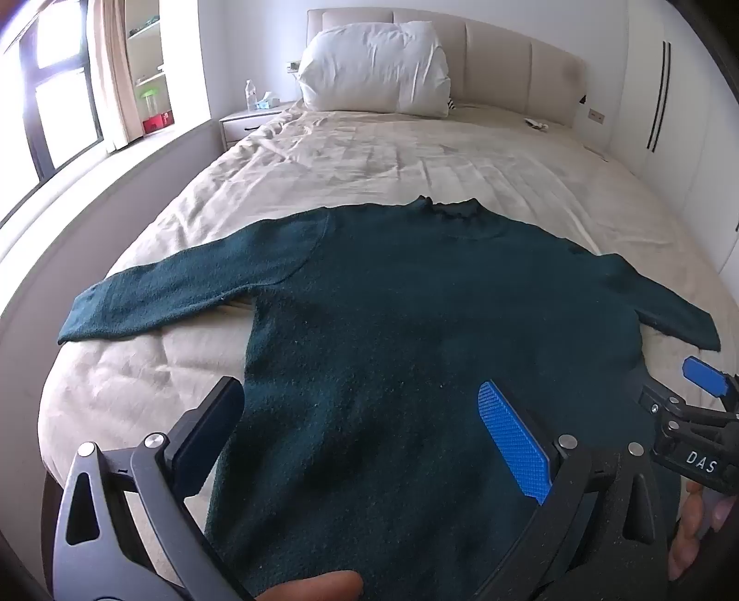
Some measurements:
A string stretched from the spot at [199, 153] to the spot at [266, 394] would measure one hundred seventy-two centimetres.
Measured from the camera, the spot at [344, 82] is eighty-seven centimetres away.
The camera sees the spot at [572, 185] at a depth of fifty-nine centimetres.
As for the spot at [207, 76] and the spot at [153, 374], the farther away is the spot at [207, 76].
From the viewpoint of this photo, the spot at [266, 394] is twenty-one centimetres away.
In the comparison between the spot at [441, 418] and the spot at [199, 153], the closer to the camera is the spot at [441, 418].
